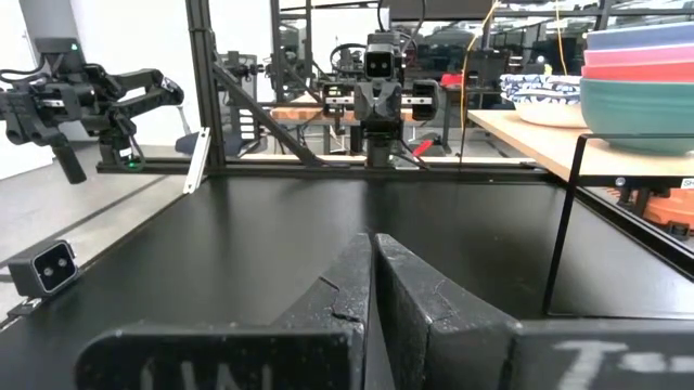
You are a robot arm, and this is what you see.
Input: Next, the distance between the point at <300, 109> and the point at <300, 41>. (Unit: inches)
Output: 56.5
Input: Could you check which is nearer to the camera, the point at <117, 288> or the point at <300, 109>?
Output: point at <117, 288>
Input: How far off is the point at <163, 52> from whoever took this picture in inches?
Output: 140.0
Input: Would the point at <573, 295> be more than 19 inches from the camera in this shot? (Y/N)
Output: N
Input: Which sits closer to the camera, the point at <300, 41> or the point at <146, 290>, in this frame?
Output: point at <146, 290>
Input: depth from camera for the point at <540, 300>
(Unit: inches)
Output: 14.5
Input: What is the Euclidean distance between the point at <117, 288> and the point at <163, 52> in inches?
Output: 151.9
